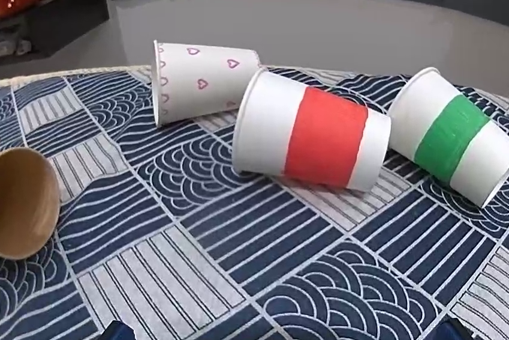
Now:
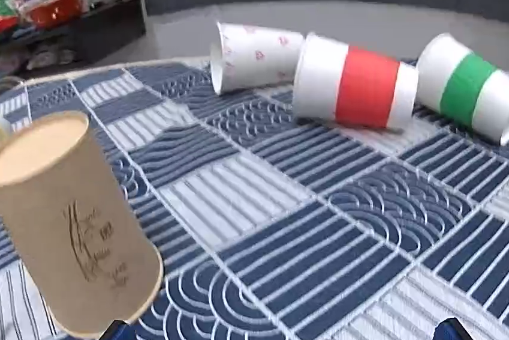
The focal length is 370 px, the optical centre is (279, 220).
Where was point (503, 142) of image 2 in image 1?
[485, 205]
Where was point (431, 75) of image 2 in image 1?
[407, 122]
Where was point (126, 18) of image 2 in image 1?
[89, 2]
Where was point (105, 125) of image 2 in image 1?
hidden
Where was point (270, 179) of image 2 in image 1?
[199, 269]
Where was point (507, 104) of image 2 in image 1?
[496, 167]
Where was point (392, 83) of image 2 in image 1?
[357, 138]
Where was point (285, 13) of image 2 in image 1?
[255, 0]
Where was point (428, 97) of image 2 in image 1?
[402, 144]
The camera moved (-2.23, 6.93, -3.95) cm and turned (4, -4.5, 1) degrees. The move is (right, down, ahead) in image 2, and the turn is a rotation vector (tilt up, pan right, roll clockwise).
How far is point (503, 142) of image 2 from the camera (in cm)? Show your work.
Same point in image 1: (485, 205)
Lens distortion: too large to triangulate
Depth ≈ 26.9 cm
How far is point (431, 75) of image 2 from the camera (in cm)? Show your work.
Same point in image 1: (407, 122)
Lens distortion: too large to triangulate
Depth ≈ 27.4 cm
